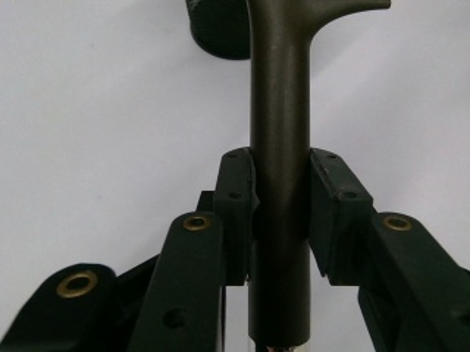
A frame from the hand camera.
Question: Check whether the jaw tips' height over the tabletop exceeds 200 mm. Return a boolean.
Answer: false

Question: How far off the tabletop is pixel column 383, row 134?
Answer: 0 mm

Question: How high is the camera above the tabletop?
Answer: 195 mm

